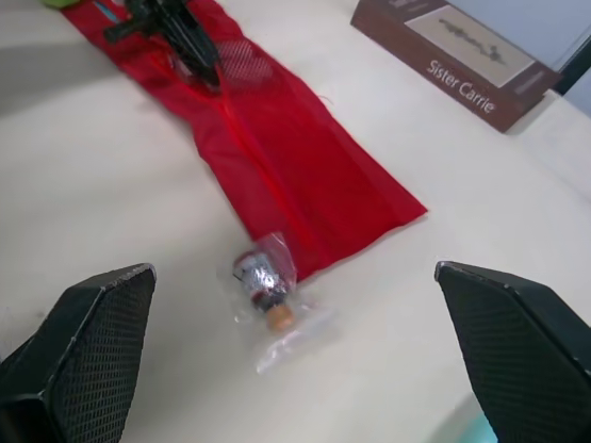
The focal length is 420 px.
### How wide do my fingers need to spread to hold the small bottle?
My estimate is 2.9cm.

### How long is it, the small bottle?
I'd put the small bottle at 6.3cm.

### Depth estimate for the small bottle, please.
Maybe 31.3cm.

